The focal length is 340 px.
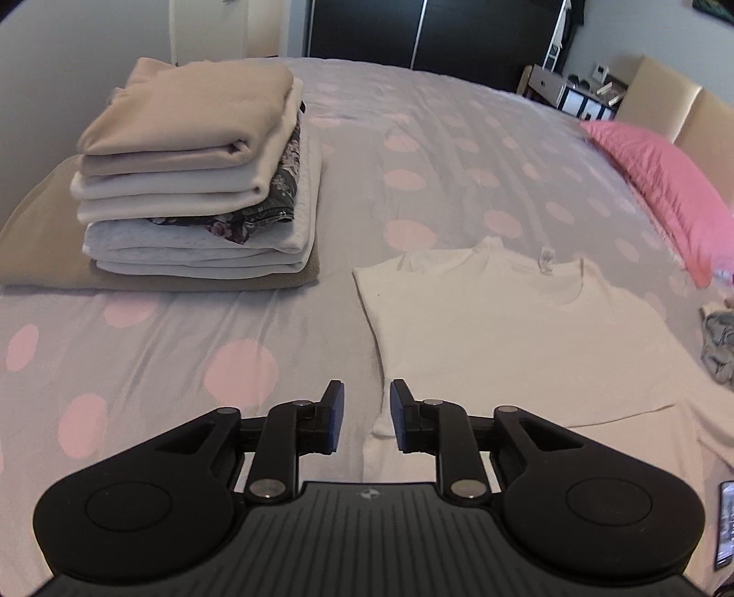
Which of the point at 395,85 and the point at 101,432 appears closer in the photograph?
the point at 101,432

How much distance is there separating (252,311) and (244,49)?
190.4 centimetres

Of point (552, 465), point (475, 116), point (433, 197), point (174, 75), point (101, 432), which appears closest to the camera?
point (552, 465)

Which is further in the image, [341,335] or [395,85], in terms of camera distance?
[395,85]

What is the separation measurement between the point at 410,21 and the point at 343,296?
210.8 centimetres

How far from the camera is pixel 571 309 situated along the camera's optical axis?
41.8 centimetres

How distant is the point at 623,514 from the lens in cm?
4.2

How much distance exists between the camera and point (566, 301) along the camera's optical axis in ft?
1.399

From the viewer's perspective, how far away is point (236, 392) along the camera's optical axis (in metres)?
0.285

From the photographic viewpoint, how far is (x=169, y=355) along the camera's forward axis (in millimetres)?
293

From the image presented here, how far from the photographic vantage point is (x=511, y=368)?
1.128ft

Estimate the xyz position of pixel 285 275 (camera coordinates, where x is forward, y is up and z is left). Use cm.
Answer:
(34.2, 3.5, 8.6)

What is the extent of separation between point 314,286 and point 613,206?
77.5 cm

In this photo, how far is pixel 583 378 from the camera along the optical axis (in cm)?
35.0

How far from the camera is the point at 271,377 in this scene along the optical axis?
300 mm

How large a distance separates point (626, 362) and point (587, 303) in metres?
0.107

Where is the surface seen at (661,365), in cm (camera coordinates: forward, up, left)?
(38.5, -8.6, -45.3)

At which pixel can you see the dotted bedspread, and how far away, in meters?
[413,161], 0.587 meters
